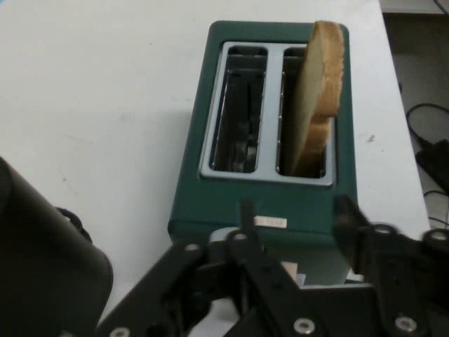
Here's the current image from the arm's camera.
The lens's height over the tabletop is 42cm.
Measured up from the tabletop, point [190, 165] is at 16cm.
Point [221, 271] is 29cm above the tabletop.
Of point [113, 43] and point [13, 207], point [13, 207] is higher.
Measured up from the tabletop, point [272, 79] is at 16cm.
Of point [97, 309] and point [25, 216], point [25, 216] is higher.
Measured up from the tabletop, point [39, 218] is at 16cm.
